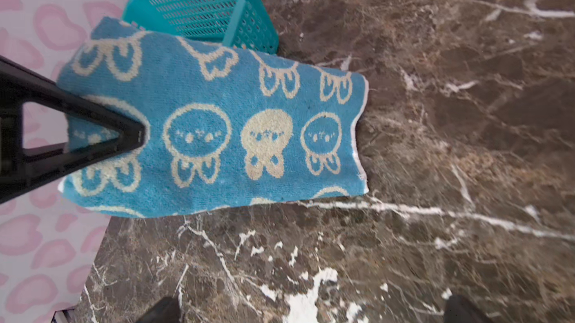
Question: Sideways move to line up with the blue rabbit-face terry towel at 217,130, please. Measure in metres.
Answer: 0.07m to the left, approximately.

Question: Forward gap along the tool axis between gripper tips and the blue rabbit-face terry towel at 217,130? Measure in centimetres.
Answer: Still 14cm.

